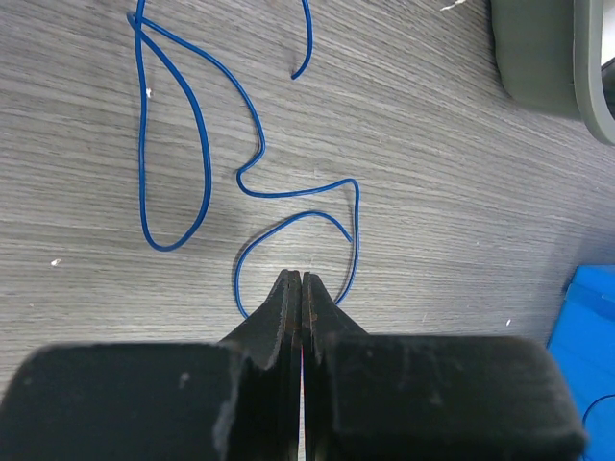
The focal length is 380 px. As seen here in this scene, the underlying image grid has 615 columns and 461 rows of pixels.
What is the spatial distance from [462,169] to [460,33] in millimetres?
75

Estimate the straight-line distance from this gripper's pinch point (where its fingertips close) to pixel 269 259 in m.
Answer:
0.038

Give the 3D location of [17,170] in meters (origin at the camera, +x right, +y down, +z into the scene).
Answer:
(-0.099, -0.021, 0.127)

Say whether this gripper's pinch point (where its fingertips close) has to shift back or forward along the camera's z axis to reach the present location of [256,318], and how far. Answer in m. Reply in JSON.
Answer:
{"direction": "back", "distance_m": 0.056}

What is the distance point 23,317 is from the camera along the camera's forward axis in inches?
5.54

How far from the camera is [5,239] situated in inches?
5.16

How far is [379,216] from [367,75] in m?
0.073

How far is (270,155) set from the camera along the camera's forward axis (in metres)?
0.167

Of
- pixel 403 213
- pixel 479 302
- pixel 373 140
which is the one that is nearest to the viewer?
pixel 373 140

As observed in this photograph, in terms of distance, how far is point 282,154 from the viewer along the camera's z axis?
0.170 metres

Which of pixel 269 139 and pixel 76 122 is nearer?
pixel 76 122

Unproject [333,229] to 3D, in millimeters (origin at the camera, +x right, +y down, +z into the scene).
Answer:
(13, -2, 196)

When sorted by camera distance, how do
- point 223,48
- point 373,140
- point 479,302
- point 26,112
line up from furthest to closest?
point 479,302
point 373,140
point 223,48
point 26,112

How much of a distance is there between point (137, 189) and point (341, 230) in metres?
0.094

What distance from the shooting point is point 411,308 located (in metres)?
0.243

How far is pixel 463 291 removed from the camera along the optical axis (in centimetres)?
26.4

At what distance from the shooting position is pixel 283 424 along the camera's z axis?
6.3 centimetres

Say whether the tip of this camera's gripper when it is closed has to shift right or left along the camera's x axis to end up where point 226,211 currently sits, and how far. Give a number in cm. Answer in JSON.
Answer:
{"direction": "left", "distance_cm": 3.3}

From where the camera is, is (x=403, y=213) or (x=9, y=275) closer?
(x=9, y=275)

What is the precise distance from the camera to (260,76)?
0.509ft

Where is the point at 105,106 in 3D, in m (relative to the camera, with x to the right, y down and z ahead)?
(-0.072, -0.045, 0.133)

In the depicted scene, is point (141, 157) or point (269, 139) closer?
point (141, 157)

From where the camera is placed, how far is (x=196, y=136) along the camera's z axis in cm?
15.1

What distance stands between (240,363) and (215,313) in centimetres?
15.0

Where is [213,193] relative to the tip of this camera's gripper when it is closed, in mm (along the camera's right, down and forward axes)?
(-37, -35, 12)

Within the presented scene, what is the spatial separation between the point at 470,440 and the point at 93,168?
0.147 meters

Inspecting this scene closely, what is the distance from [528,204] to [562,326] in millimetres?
144
